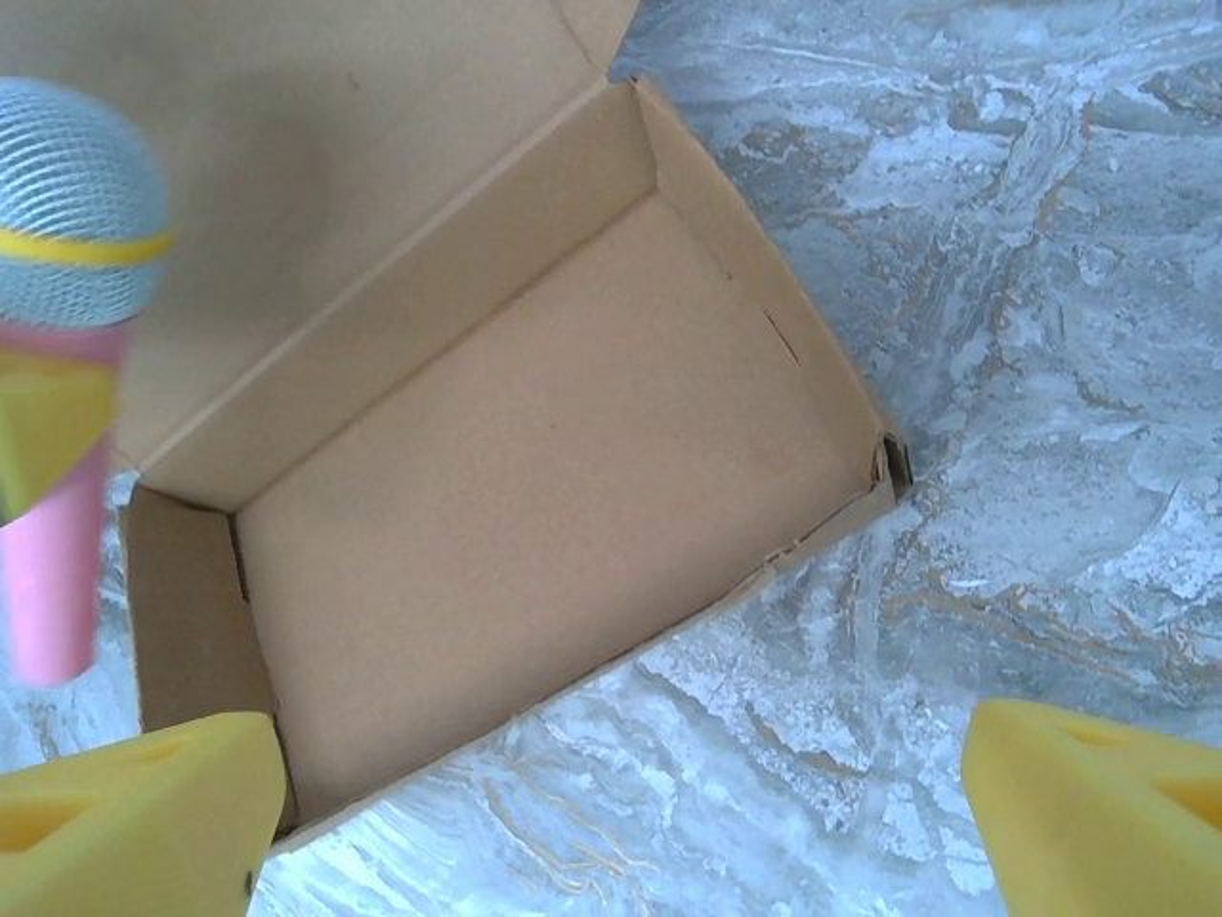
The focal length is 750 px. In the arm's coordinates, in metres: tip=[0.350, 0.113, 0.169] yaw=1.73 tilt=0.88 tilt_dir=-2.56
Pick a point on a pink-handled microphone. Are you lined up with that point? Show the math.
Pink-handled microphone: pixel (83, 186)
Going straight down, the gripper lands at: (848, 725)
Error right in the picture ≈ -0.127 m
Error up in the picture ≈ 0.121 m
Picture right, in the arm's axes = (cos(yaw), sin(yaw)) = (cos(1.73), sin(1.73)) = (-0.159, 0.987)
Picture up, in the arm's axes = (-sin(yaw), cos(yaw)) = (-0.987, -0.159)
Move = error right × picture right + error up × picture up = -0.127 × (-0.159, 0.987) + 0.121 × (-0.987, -0.159) = (-0.099, -0.145) m
Target = tip + move = (0.350, 0.113) + (-0.099, -0.145) = (0.251, -0.032) m
Distance to move = √((-0.099)² + (-0.145)²) = 0.176 m
Lined up (within 0.02 m)? 0.176 ≥ 0.02, so no
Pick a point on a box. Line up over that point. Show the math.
Box: pixel (489, 392)
Going straight down, the gripper lands at: (848, 725)
Error right in the picture ≈ -0.132 m
Error up in the picture ≈ 0.136 m
Picture right, in the arm's axes = (cos(yaw), sin(yaw)) = (cos(1.73), sin(1.73)) = (-0.159, 0.987)
Picture up, in the arm's axes = (-sin(yaw), cos(yaw)) = (-0.987, -0.159)
Move = error right × picture right + error up × picture up = -0.132 × (-0.159, 0.987) + 0.136 × (-0.987, -0.159) = (-0.113, -0.152) m
Target = tip + move = (0.350, 0.113) + (-0.113, -0.152) = (0.237, -0.039) m
Distance to move = √((-0.113)² + (-0.152)²) = 0.189 m
Lined up before moving (within 0.02 m)? 0.189 ≥ 0.02, so no
